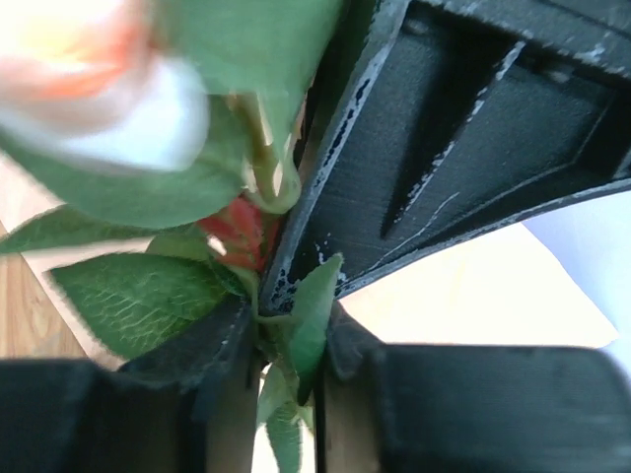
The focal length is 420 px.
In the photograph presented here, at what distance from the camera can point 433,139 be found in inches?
3.32

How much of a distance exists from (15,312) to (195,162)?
20.1 cm

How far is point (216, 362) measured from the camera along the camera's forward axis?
74 millimetres

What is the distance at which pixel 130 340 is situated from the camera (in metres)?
0.12

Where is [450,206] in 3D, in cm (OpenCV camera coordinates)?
(3.1, -0.7, 9.7)

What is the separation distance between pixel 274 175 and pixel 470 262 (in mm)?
546

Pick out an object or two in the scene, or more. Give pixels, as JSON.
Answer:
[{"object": "blurred pink-cream blossom", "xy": [67, 89]}]

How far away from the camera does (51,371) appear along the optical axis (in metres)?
0.03

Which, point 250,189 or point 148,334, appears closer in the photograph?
point 250,189

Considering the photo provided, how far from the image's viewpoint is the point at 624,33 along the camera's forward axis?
0.07 m

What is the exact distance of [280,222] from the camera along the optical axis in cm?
9.6

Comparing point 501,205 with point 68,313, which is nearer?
point 501,205

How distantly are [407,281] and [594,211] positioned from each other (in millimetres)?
316

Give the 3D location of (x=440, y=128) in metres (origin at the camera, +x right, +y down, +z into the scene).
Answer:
(0.024, -0.021, 0.082)

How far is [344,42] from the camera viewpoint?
0.240 feet

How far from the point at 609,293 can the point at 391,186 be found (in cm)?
61.8

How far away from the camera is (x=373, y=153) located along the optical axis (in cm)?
8.6

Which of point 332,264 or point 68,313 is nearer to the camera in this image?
point 332,264
